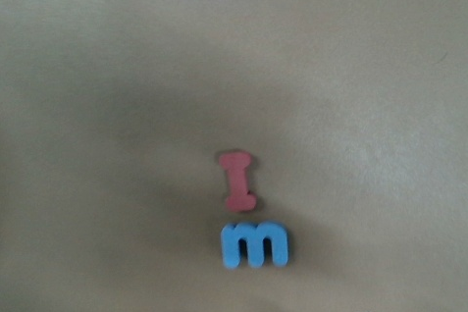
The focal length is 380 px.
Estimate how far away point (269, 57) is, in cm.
20.1
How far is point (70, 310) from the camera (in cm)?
23.2
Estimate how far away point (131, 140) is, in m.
0.213
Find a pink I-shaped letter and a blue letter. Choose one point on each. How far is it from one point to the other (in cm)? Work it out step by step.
Pink I-shaped letter: pixel (240, 200), depth ≈ 20.7 cm
Blue letter: pixel (269, 230), depth ≈ 20.5 cm
Difference in the image plane ≈ 2.2 cm
Depth difference = 20.7 - 20.5 = 0.2 cm
Straight-line distance = sqrt(difference in the image plane^2 + depth difference^2) = sqrt(2.2^2 + 0.2^2) = 2.2 cm
